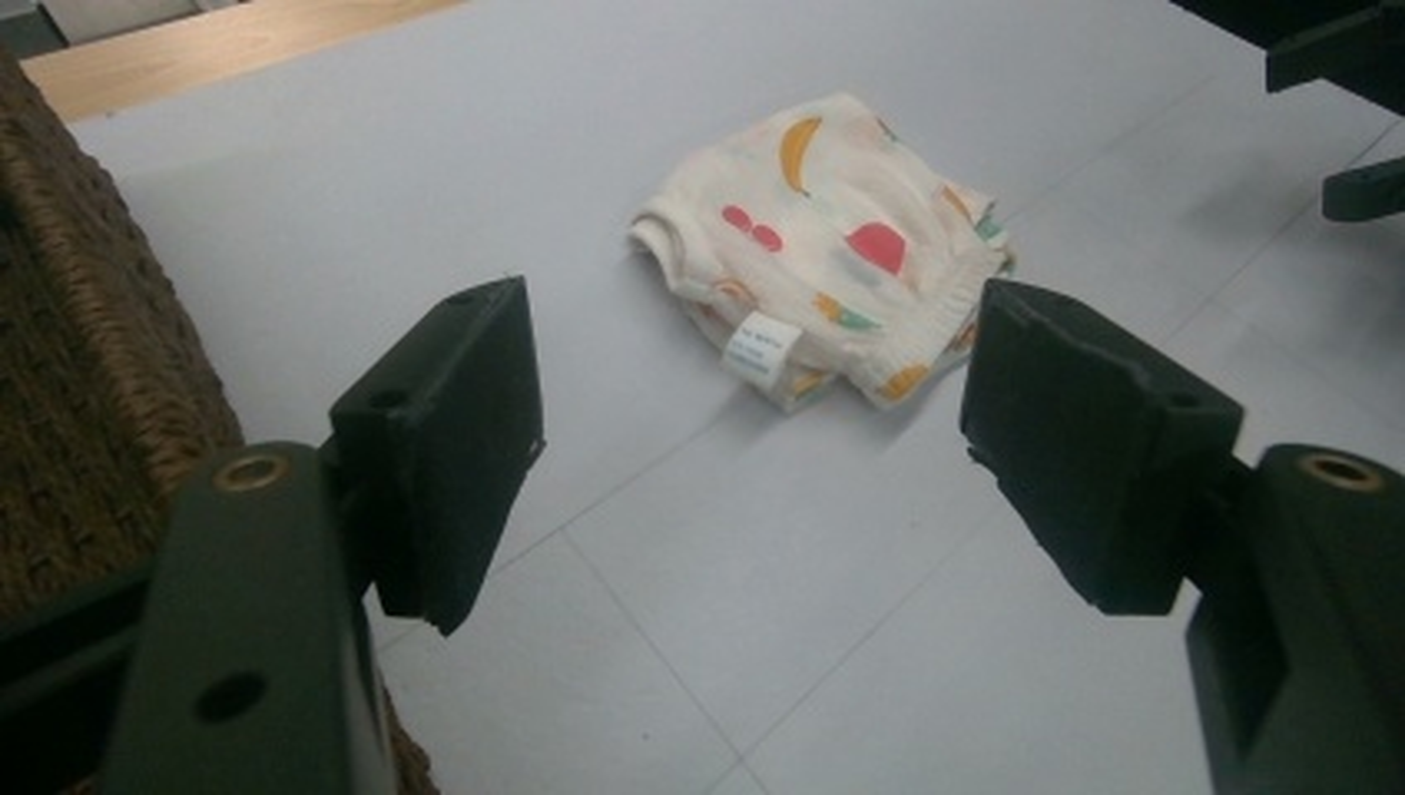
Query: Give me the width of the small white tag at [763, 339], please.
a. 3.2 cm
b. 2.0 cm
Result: b
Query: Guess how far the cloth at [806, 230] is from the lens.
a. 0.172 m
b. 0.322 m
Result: b
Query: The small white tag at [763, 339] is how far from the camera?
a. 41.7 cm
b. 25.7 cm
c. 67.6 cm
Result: b
